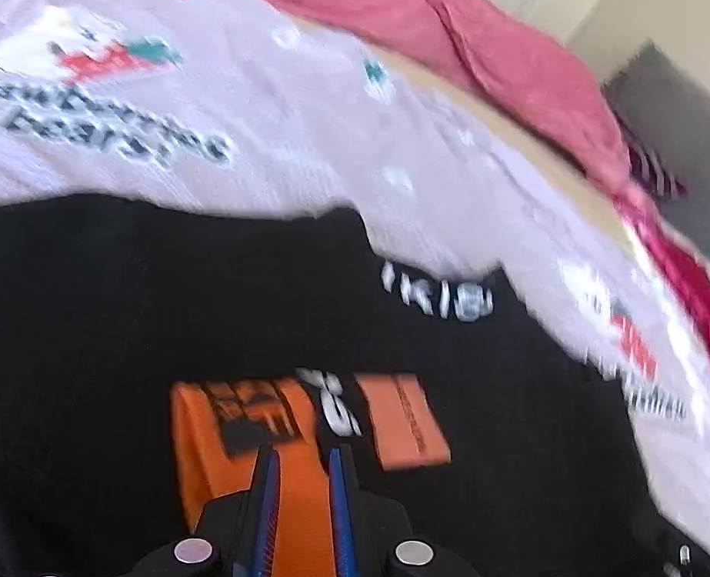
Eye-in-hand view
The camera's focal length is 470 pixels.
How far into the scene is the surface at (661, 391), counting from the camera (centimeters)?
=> 45.1 cm.
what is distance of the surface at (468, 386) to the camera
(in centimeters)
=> 25.5 cm.
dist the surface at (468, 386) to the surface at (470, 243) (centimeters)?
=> 17.1 cm.
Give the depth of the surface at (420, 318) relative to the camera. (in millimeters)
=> 272 mm.
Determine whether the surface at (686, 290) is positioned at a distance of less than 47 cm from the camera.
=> No.
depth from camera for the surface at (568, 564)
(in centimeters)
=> 20.3 cm.
